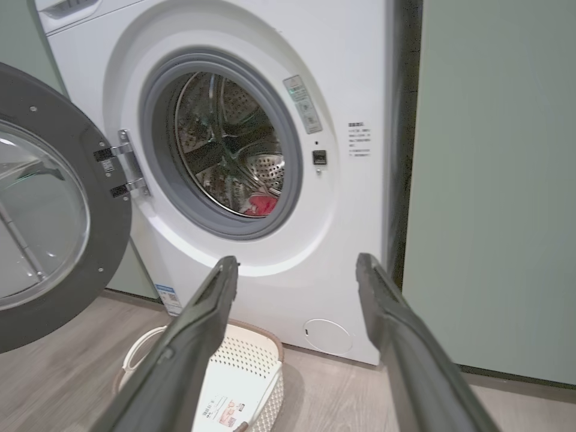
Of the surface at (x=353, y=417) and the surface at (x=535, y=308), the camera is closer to the surface at (x=535, y=308).
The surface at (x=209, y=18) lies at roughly 40.5 centimetres from the camera.
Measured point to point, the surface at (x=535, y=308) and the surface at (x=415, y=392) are 52.2 centimetres apart.
